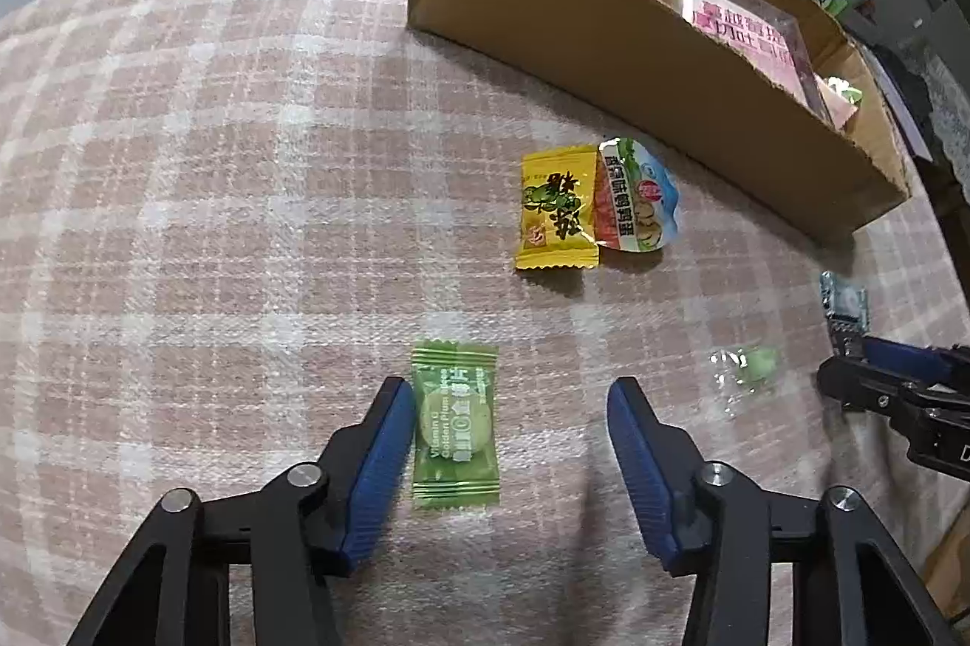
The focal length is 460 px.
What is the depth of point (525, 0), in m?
0.147
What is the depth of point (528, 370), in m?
0.138
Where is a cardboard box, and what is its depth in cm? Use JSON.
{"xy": [588, 23], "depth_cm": 14.8}
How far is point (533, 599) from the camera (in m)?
0.108
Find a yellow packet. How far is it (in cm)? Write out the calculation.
Pixel: (559, 177)
Edges: (522, 206), (592, 205)
Apparent size = sqrt((592 - 522)^2 + (206 - 205)^2) = 70 px
True size ≈ 2.3 cm
Distance from the camera = focal length * true size / apparent size = 460 * 2.3 / 70 = 15.1 cm
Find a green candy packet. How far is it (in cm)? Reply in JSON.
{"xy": [456, 470], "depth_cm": 11.7}
